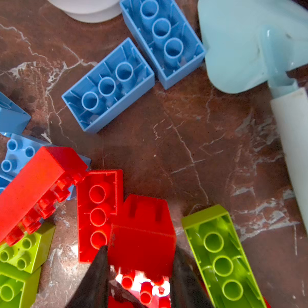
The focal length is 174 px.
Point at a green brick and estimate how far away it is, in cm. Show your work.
Pixel: (221, 256)
Edge pixels: (200, 272), (245, 254)
Size in the image = sqrt((245 - 200)^2 + (272 - 254)^2) = 48 px
Real size ≈ 3.2 cm
Depth = focal length * real size / size in the image = 174 * 3.2 / 48 = 11.6 cm
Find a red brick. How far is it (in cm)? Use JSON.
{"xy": [141, 234], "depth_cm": 8.2}
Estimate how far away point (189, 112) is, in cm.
14.0
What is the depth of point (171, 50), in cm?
12.5
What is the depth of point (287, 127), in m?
0.108
